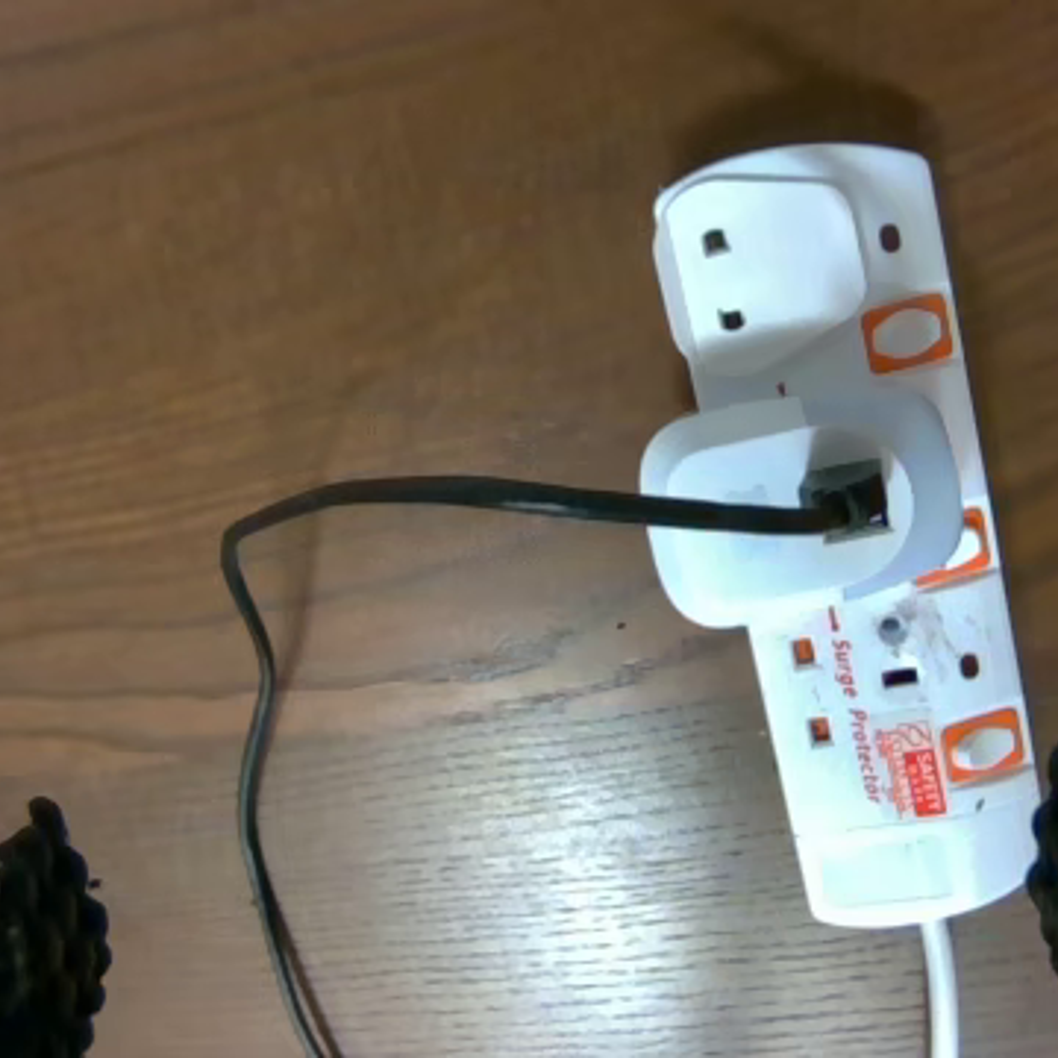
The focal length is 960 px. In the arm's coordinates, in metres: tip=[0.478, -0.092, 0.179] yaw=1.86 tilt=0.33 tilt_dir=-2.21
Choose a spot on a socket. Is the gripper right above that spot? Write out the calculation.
Socket: pixel (850, 559)
Spot straight below the gripper: (650, 583)
Offset right in the picture ~ 0.044 m
Offset up in the picture ~ 0.010 m
Picture right, in the arm's axes = (cos(yaw), sin(yaw)) = (cos(1.86), sin(1.86)) = (-0.285, 0.958)
Picture up, in the arm's axes = (-sin(yaw), cos(yaw)) = (-0.958, -0.285)
Move = offset right * picture right + offset up * picture up = 0.044 * (-0.285, 0.958) + 0.010 * (-0.958, -0.285) = (-0.022, 0.039) m
Target = tip + move = (0.478, -0.092) + (-0.022, 0.039) = (0.456, -0.053) m
Length of the move = sqrt((-0.022)**2 + 0.039**2) = 0.045 m
Lined up (within 0.02 m)? 0.045 >= 0.02, so no
